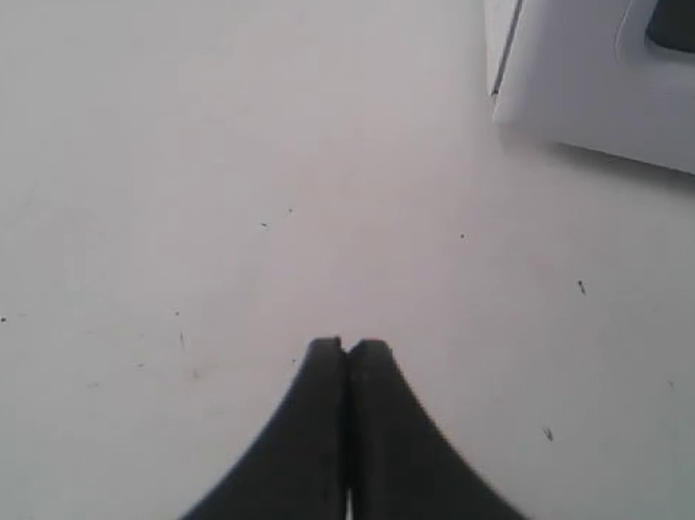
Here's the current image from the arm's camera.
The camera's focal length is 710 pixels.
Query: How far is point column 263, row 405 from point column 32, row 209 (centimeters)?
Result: ~14.3 cm
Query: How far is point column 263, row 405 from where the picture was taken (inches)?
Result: Depth: 10.2 in.
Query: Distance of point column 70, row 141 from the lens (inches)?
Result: 13.7 in.
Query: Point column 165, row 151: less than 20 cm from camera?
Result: No.
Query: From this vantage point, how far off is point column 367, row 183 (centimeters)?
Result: 34.8 cm from the camera.
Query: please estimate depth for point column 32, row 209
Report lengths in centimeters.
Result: 31.4 cm or so.
